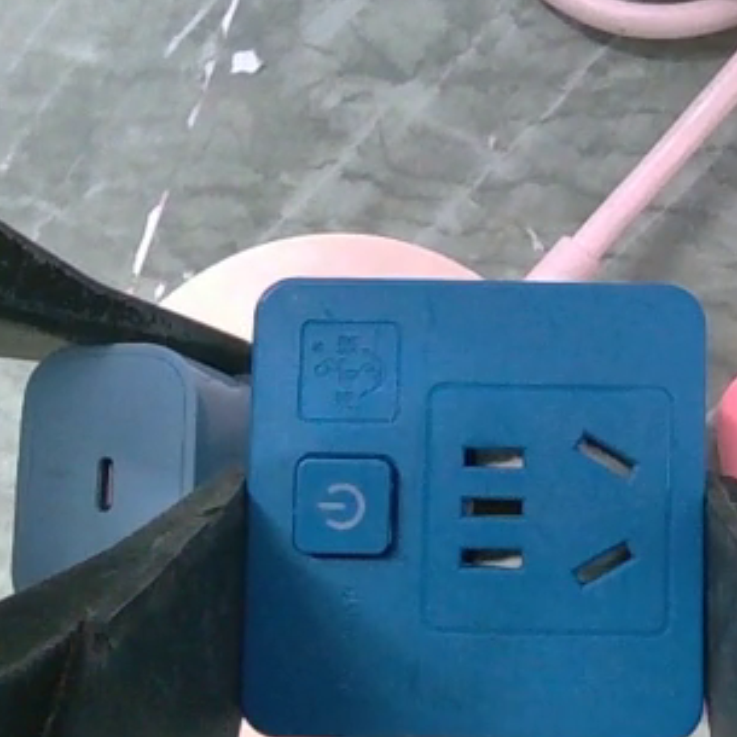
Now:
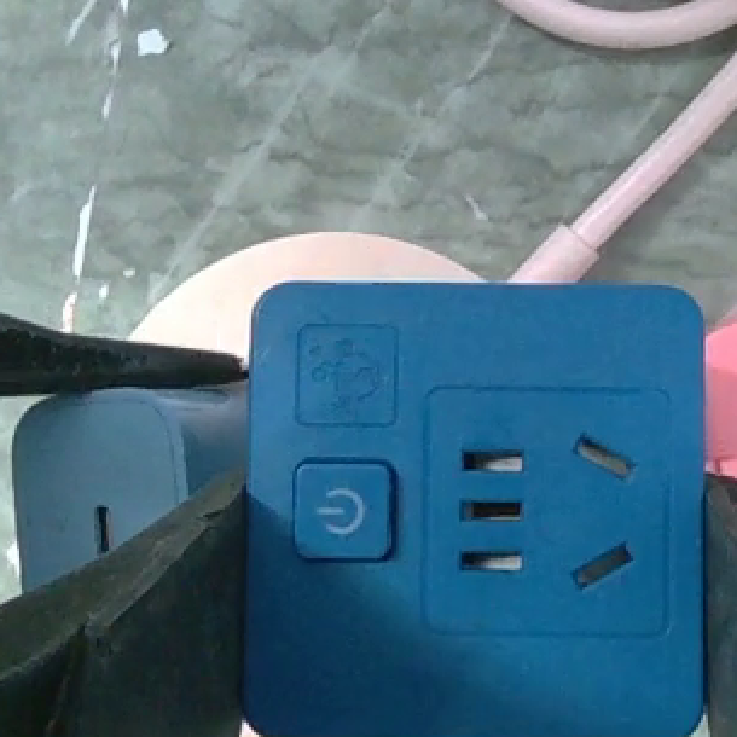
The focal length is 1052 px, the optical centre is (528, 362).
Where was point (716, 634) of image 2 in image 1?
on the gripper
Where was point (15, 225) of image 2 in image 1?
[83, 221]
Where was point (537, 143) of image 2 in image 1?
[599, 183]
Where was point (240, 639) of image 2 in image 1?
on the gripper
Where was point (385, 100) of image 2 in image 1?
[460, 132]
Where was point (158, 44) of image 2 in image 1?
[251, 64]
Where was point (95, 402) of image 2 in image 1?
moved
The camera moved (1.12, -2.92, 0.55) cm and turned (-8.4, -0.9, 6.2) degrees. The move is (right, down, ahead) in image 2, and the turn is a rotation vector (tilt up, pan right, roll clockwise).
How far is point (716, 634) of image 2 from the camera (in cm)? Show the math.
Match in image 1: it moves with the camera, so can't triangulate
Estimated depth ~ 12.9 cm
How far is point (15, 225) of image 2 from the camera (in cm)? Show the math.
Match in image 1: (83, 221)
Lens distortion: small
With the camera's turn undone = (83, 221) rotated by (8.4, 0.9, -6.2) degrees = (69, 111)
Disparity in y = 111 - 225 = -114 px
Pixels from centre = 111 - 362 = -251 px
Depth = (focal length * move down - pixels from centre * move ahead) / disparity = (1052 * (-2.92) - (-251) * 0.55) / (-114) = (-3071.84 - (-138.05)) / (-114) = -2933.79 / (-114) = 25.7 cm
